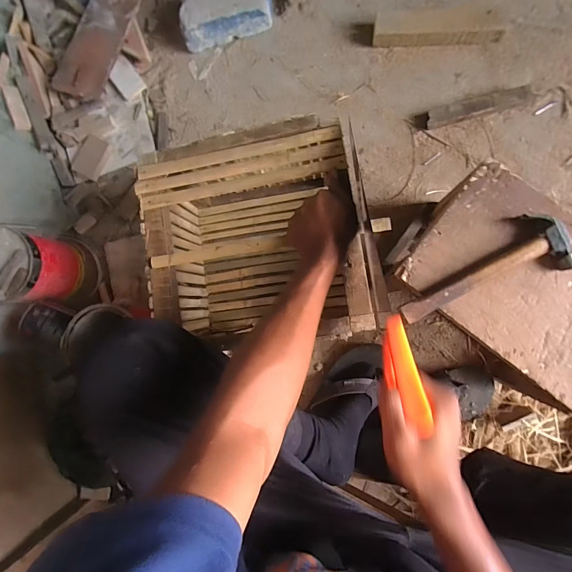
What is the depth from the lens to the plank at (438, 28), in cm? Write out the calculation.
Edge pixels: (373, 29), (504, 25)
Real span across the line of sight ≈ 28.3 cm
Span in the image = √((504 - 373)² + (29 - 25)²) = 131 px
Focal length ≈ 330 px
Distance = focal length × real span / span in the image = 330 × 28.3 / 131 = 71.3 cm
